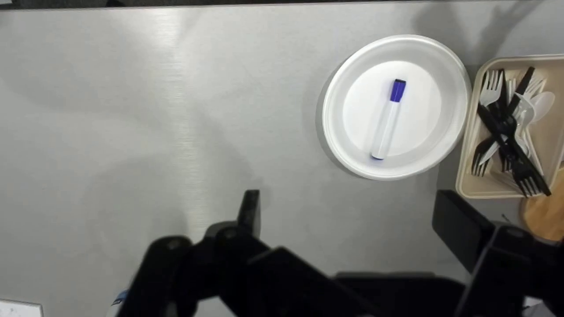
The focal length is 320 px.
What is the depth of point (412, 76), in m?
0.493
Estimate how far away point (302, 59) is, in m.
0.487
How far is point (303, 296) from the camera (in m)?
0.080
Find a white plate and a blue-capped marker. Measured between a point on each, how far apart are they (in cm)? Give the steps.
White plate: at (419, 118), depth ≈ 51.9 cm
Blue-capped marker: at (386, 125), depth ≈ 51.8 cm
Difference across the image ≈ 5.4 cm
Depth difference = 51.9 - 51.8 = 0.1 cm
Total distance = √(difference across the image² + depth difference²) = √(5.4² + 0.1²) = 5.4 cm
